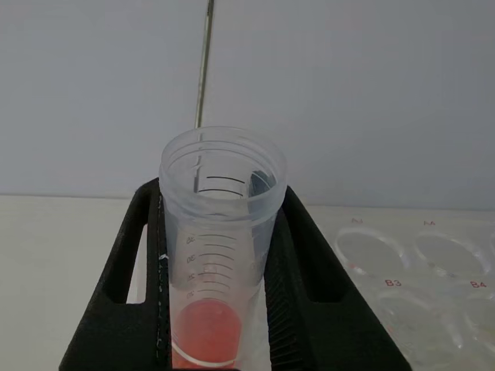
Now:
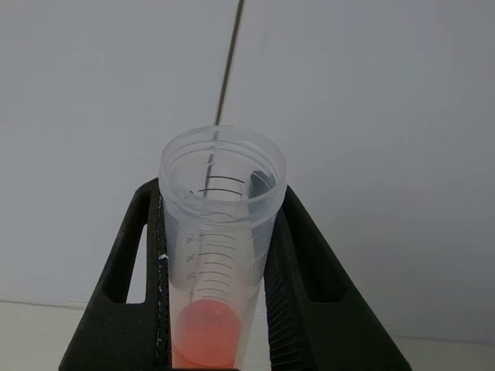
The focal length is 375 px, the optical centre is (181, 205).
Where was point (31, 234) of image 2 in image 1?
out of view
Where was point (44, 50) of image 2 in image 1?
out of view
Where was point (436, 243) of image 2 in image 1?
out of view
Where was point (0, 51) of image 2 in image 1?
out of view
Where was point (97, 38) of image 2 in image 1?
out of view
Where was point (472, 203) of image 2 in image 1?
out of view
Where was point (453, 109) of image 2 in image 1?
out of view
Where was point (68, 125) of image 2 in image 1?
out of view
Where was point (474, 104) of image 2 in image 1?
out of view
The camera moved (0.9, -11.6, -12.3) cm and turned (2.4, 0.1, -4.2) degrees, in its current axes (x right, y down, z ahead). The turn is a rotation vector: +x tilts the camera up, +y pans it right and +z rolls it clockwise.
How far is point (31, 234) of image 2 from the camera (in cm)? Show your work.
Same point in image 1: out of view, so can't triangulate
Depth ~ 34.4 cm
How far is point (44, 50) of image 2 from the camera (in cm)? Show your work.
Same point in image 1: out of view, so can't triangulate
Depth ~ 24.7 cm
